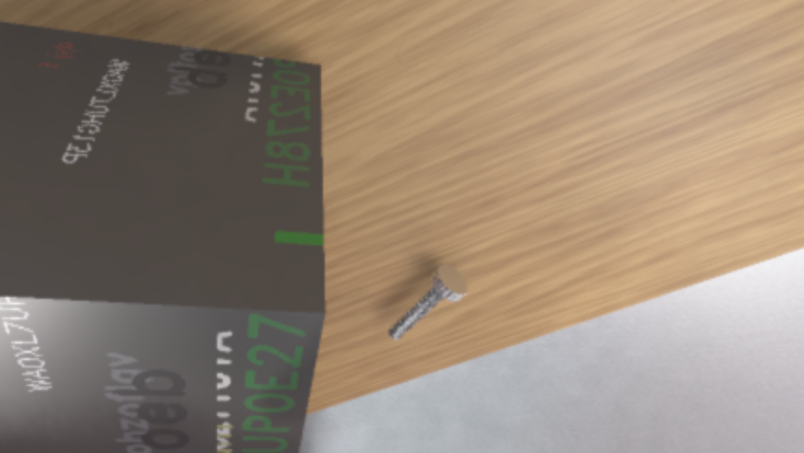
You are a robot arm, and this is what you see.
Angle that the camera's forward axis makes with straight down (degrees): 43
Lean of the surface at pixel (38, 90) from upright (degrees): 0
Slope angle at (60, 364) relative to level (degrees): 0
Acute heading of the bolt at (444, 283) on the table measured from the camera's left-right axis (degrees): 54
